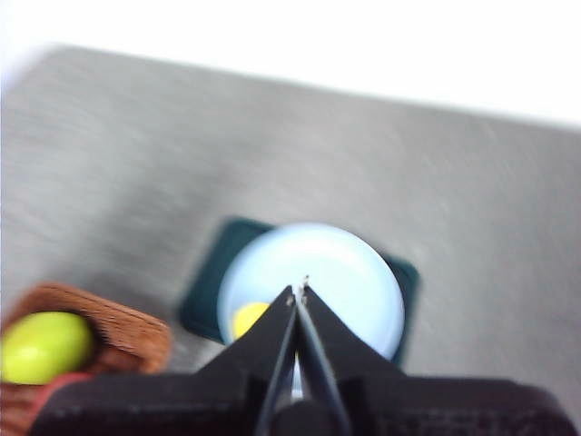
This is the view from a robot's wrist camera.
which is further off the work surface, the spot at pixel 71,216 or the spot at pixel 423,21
The spot at pixel 423,21.
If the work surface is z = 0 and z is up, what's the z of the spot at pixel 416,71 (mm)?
Roughly 50 mm.
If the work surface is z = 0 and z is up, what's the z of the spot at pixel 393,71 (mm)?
Roughly 45 mm.
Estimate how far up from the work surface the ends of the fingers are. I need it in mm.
Roughly 344 mm.
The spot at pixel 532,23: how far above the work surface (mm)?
Roughly 143 mm.
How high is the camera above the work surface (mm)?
Roughly 463 mm.
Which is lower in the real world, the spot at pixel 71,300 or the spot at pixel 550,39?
The spot at pixel 71,300.
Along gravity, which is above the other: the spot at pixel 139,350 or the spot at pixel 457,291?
The spot at pixel 139,350.
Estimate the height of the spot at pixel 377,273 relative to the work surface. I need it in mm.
Roughly 26 mm.
